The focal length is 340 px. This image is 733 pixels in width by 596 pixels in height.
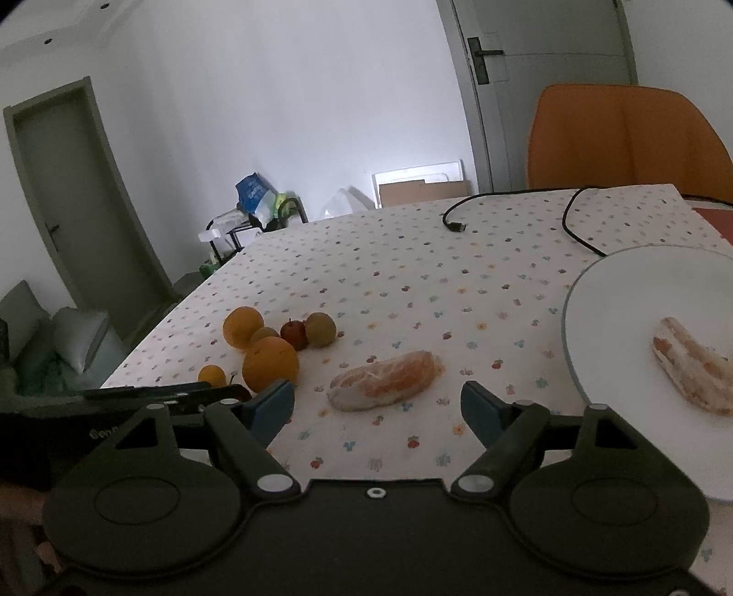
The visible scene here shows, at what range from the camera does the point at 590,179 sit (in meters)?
0.508

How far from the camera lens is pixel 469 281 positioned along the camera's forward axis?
0.288 m

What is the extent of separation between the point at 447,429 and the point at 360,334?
115 mm

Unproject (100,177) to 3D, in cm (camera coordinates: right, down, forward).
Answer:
(-207.6, -95.2, 179.8)

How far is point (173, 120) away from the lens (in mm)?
1713

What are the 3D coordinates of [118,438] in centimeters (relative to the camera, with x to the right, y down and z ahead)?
(-6.4, 3.3, 6.2)

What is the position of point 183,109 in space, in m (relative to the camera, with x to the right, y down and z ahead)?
(-1.232, -1.241, 1.656)

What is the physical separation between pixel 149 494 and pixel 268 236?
560 millimetres

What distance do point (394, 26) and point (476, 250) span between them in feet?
4.879

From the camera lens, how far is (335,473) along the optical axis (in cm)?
17.0

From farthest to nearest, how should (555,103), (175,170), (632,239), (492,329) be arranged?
(175,170), (555,103), (632,239), (492,329)

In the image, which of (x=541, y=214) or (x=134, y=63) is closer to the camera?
(x=541, y=214)

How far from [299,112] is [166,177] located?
1.182m

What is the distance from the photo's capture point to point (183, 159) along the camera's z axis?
1.883 meters

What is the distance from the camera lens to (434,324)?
254 millimetres

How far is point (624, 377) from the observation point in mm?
154

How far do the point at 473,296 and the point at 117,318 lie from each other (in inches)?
105.32

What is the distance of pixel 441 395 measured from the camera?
19.7 cm

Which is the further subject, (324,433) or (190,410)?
(324,433)

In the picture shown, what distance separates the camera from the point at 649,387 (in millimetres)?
146

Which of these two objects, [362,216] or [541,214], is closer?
[541,214]

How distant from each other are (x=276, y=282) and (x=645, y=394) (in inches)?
14.82

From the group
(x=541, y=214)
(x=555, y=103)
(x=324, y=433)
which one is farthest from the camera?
(x=555, y=103)
